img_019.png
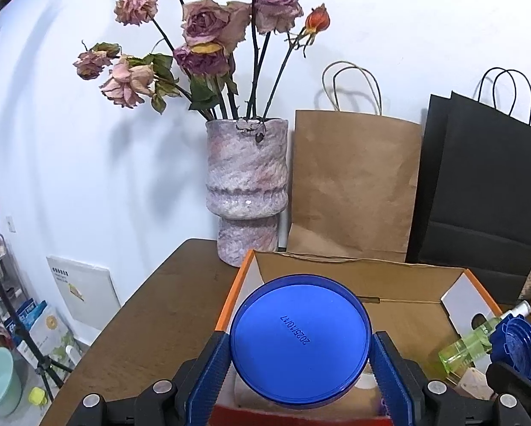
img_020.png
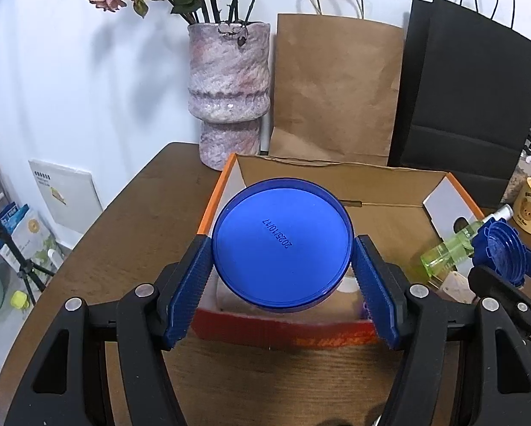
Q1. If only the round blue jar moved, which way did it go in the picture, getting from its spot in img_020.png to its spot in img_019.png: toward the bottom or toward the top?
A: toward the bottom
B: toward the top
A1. A

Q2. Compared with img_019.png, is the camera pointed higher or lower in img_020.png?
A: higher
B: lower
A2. B

